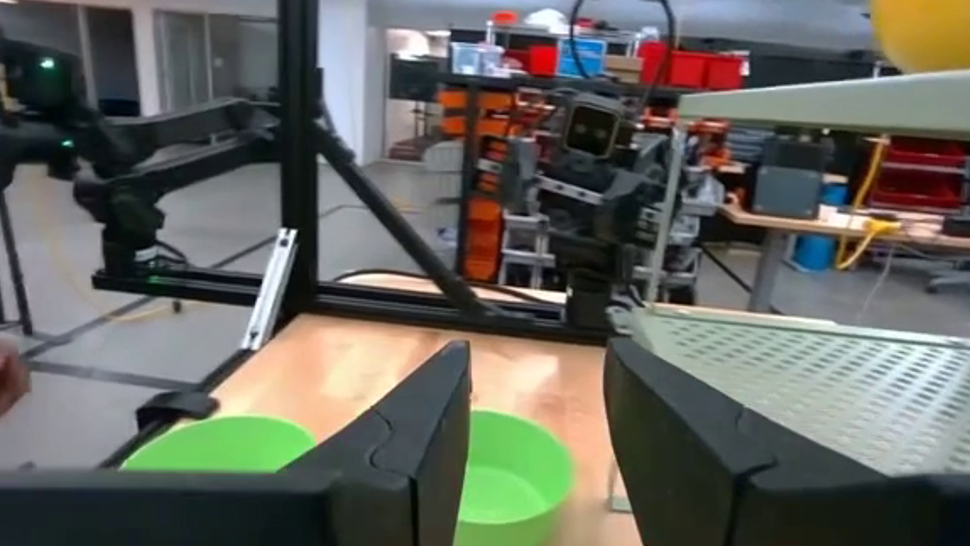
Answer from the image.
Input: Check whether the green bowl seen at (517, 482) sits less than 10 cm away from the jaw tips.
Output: No
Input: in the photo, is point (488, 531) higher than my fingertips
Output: No
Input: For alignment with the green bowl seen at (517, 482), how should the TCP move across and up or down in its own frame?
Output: Right 1.6 cm, down 24.1 cm
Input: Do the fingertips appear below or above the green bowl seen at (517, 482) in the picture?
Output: Above
